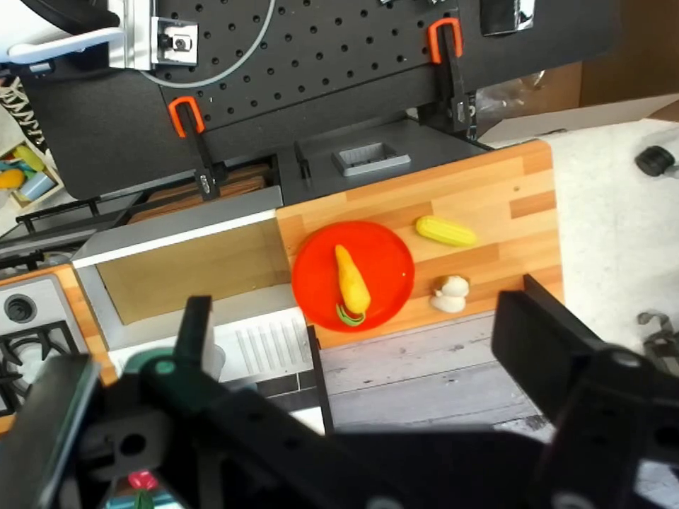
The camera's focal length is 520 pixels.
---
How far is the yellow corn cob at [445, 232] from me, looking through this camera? Looks like 74.9 cm.
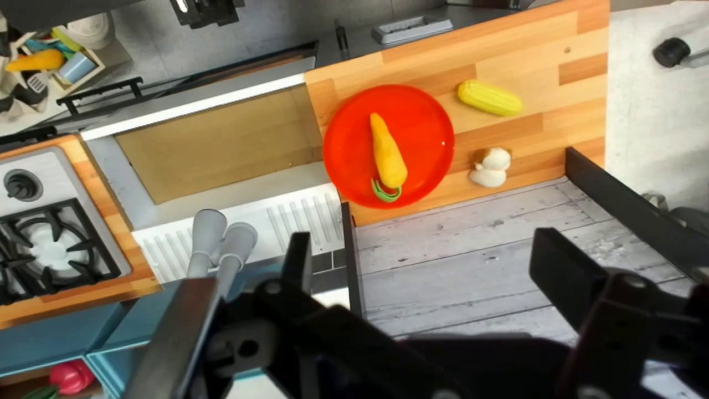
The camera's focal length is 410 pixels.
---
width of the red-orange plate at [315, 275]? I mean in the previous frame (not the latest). It measures about 18.4 cm.
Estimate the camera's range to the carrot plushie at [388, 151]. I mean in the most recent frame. The camera is 54.0 cm from the carrot plushie at [388, 151].
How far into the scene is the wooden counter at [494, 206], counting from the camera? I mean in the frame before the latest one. It's roughly 76.3 cm from the lens.
